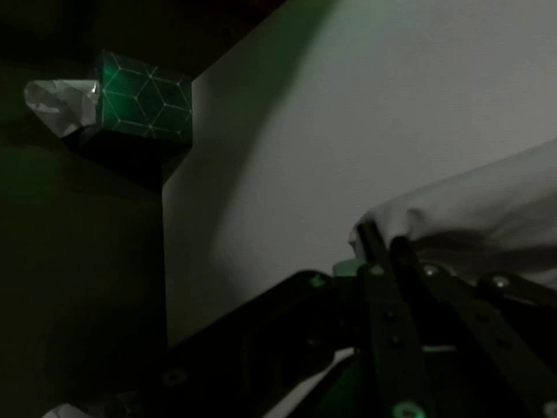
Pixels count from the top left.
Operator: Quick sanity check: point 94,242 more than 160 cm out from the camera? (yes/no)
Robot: no
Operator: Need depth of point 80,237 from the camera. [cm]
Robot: 64.1 cm
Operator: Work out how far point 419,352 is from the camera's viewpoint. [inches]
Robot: 3.3 in
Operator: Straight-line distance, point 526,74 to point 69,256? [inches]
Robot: 23.7 in
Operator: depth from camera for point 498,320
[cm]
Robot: 9.4 cm
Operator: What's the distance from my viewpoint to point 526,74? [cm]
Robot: 28.7 cm
